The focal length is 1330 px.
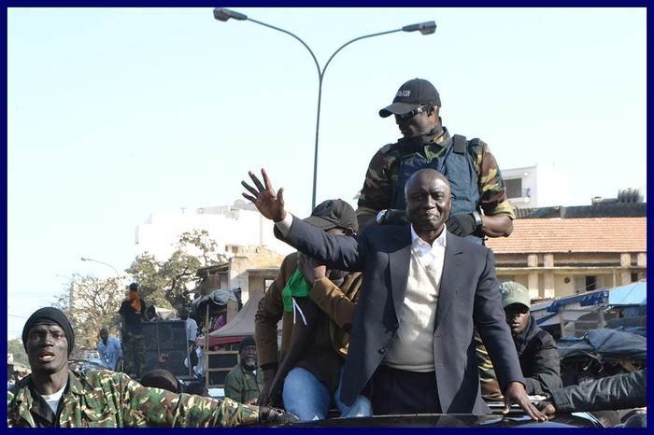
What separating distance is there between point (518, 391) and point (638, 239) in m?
48.4

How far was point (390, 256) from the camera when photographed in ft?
19.7

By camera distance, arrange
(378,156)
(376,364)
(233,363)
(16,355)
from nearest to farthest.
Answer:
(376,364)
(378,156)
(233,363)
(16,355)

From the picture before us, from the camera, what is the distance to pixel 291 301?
23.2 feet

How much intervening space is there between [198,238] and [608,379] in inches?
2203

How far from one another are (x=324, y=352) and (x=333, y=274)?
0.50 meters

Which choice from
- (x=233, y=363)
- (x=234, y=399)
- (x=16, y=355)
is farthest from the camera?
(x=16, y=355)

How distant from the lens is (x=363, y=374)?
5.90m

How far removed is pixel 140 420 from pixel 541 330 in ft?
9.08

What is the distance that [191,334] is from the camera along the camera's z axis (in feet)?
81.0

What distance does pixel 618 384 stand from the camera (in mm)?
5781

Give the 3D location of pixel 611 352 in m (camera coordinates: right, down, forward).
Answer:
(2.78, 1.32, 12.97)

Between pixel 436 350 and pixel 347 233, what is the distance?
137cm

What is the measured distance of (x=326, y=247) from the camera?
588 cm

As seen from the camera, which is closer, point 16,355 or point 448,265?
point 448,265

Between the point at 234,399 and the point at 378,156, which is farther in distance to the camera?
the point at 234,399

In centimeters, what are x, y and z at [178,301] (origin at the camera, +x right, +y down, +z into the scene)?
(-622, 355, 5566)

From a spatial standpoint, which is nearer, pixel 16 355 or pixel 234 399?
pixel 234 399

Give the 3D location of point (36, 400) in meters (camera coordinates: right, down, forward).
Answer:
(-1.21, 0.77, 5.53)

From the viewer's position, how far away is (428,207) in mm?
5941

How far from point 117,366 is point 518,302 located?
18.3 meters

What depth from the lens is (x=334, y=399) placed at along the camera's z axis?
21.7 ft

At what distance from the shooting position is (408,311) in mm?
5941
